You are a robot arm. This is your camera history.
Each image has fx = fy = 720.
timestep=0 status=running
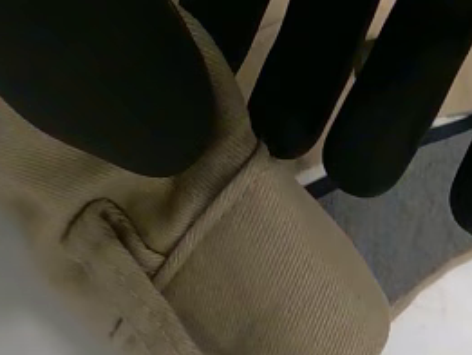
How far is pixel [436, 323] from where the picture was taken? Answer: Roughly 23.0 cm from the viewpoint.
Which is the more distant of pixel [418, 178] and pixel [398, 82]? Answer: The farther one is pixel [418, 178].
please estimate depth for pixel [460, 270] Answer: I'd estimate 24.4 cm.
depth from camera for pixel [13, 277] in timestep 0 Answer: Close to 15.8 cm.
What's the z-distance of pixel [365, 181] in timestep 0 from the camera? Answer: 13.4 cm, roughly.
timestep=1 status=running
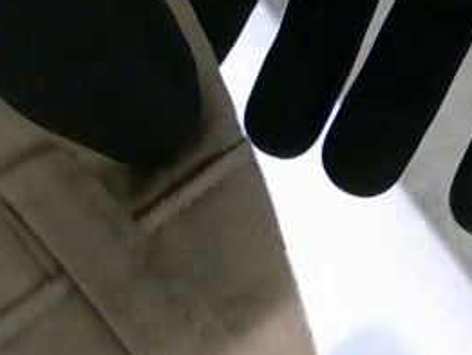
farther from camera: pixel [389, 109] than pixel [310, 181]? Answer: no
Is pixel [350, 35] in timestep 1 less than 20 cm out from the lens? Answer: yes
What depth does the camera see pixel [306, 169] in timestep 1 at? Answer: About 49.9 cm.
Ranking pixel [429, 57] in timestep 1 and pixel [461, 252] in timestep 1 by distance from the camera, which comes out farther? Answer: Pixel [461, 252] in timestep 1.
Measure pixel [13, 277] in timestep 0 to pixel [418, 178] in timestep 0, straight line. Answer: Just about 13.9 cm.
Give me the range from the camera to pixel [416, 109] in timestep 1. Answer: 12.9 cm or so.
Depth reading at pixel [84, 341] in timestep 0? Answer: Estimated at 16.2 cm.
